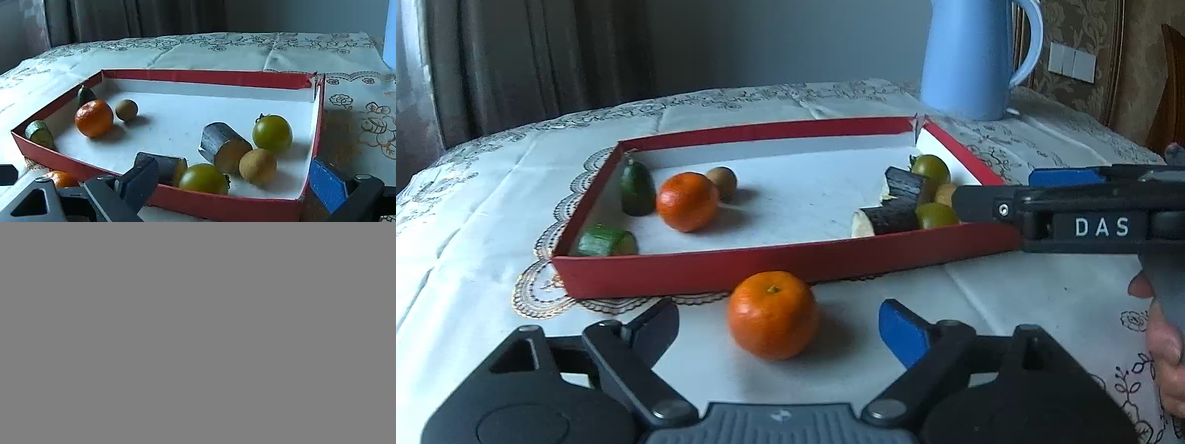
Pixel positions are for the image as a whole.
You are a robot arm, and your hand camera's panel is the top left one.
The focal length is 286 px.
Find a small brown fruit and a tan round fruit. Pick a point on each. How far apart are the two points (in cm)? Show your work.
Small brown fruit: pixel (126, 110), depth ≈ 31.5 cm
Tan round fruit: pixel (258, 167), depth ≈ 21.0 cm
Difference across the image ≈ 14.8 cm
Depth difference = 31.5 - 21.0 = 10.5 cm
Straight-line distance = sqrt(difference across the image^2 + depth difference^2) = sqrt(14.8^2 + 10.5^2) = 18.1 cm
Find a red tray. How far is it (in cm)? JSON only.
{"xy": [199, 204], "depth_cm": 18.0}
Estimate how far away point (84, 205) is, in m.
0.08
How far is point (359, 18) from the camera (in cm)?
106.6
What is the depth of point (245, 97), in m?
0.35
